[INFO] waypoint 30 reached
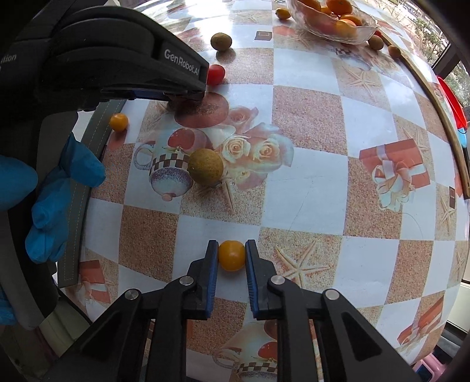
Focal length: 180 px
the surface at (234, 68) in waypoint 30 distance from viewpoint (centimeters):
14.8
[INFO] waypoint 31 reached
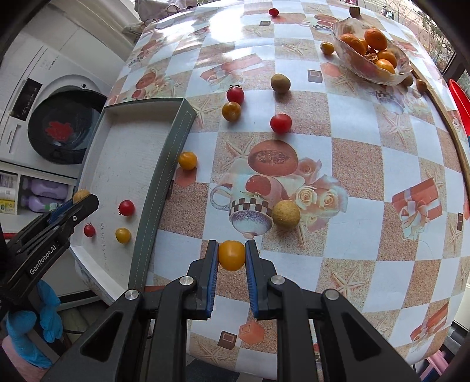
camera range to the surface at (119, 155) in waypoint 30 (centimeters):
16.3
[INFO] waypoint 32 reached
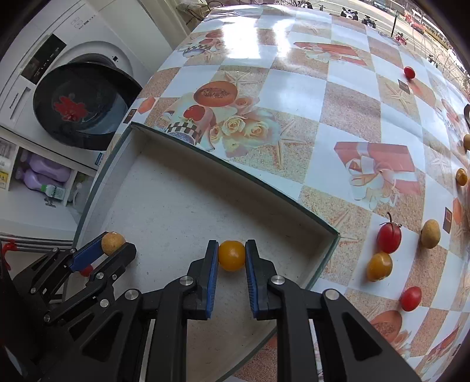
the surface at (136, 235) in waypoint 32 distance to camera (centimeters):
16.1
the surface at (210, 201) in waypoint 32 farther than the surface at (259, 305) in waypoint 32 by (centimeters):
8.3
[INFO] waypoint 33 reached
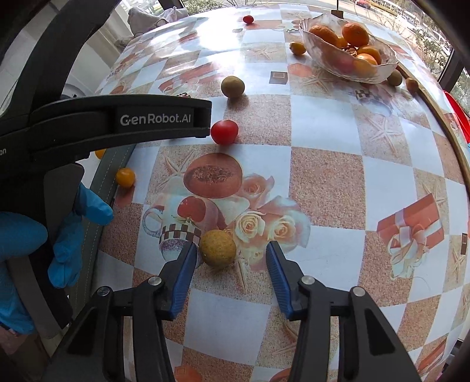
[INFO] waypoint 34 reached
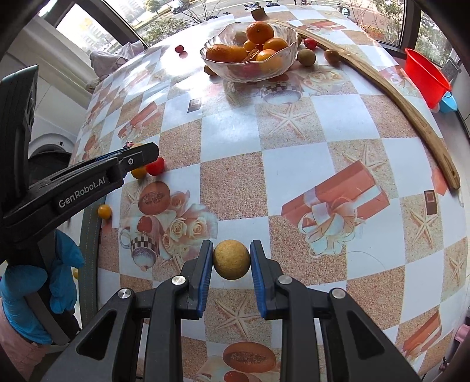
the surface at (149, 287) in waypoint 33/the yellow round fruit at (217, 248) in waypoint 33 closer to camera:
surface at (149, 287) in waypoint 33
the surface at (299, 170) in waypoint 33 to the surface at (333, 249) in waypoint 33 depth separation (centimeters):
2.0
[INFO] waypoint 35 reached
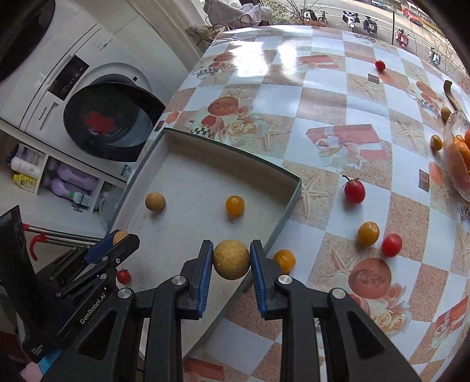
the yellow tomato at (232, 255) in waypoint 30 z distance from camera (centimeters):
11.2
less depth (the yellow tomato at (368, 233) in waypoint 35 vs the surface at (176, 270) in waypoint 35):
yellow tomato at (368, 233) in waypoint 35
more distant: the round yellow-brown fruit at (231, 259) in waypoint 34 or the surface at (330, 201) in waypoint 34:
surface at (330, 201) in waypoint 34
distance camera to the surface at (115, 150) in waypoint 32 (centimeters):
15.6
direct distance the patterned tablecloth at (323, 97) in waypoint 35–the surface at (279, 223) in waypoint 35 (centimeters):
18.8
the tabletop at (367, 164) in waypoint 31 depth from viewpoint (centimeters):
15.0
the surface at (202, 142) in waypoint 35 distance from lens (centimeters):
21.5
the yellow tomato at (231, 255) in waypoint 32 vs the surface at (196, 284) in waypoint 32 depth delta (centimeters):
3.8
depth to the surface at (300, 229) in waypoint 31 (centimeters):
16.7
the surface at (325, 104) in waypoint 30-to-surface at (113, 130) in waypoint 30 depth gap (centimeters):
2.9
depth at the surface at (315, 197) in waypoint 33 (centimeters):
12.6
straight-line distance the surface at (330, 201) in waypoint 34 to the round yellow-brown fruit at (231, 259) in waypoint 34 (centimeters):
9.7
